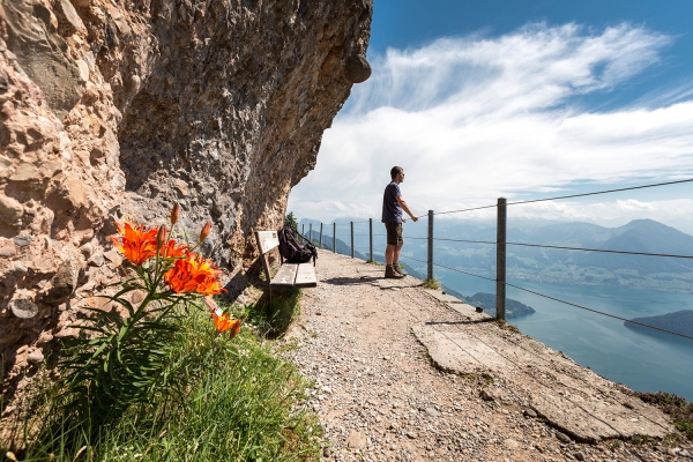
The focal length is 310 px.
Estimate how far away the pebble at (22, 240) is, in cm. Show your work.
Endpoints: (13, 242), (32, 240)
Physical size ≈ 8.4 cm
Apparent size = √((32 − 13)² + (242 − 240)²) = 19 px
Depth = focal length × physical size / apparent size = 310 × 8.4 / 19 = 137.1 cm
